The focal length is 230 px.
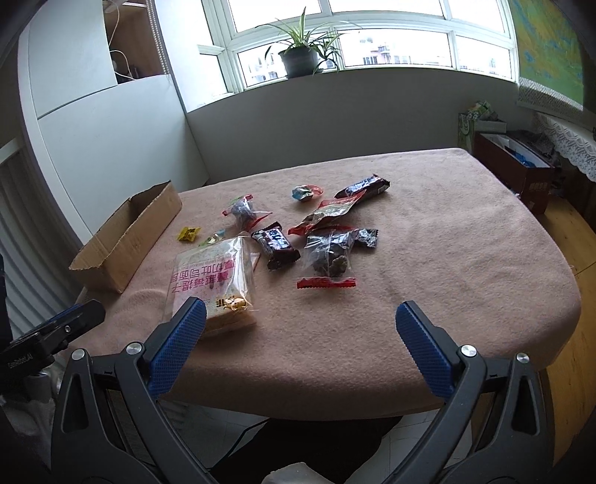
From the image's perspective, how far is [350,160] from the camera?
436mm

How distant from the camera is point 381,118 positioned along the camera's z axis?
0.745 meters

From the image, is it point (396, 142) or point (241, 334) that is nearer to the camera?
point (241, 334)

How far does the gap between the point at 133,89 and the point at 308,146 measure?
27.12 inches

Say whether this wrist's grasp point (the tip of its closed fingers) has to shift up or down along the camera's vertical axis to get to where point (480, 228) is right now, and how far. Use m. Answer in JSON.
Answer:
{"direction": "up", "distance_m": 0.045}

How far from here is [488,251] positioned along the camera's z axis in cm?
18.9

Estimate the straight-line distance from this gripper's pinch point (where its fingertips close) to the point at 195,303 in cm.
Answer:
5.9

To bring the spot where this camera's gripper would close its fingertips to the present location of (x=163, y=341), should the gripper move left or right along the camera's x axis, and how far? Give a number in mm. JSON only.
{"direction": "left", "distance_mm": 53}

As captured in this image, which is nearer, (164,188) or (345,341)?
(345,341)

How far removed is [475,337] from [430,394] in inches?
2.33

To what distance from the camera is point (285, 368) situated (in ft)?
0.521

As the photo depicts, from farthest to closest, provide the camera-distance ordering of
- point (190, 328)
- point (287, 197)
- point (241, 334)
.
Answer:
point (287, 197), point (241, 334), point (190, 328)

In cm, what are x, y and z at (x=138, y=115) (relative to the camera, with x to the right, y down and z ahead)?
(-51.2, -38.0, 52.7)

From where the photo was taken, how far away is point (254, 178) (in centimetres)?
46.8

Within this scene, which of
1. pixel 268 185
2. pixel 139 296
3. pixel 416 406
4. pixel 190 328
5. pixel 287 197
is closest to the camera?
pixel 190 328

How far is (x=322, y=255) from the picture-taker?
0.706 ft

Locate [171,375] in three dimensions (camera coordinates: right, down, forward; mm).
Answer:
(-49, 54, 66)

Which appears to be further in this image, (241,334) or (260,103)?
(260,103)

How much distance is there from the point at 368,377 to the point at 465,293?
0.116 metres

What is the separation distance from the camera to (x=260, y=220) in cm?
33.8

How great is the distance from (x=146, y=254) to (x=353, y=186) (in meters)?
0.362

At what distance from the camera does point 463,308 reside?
15.6cm

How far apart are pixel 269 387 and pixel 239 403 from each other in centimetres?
3.9

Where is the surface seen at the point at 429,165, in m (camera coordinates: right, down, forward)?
(0.240, -0.127, 0.359)

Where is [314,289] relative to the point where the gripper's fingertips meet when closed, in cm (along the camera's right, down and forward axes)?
(1.4, 1.7, 8.8)

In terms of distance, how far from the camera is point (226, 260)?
22.6 cm

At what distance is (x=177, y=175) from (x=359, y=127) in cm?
70.3
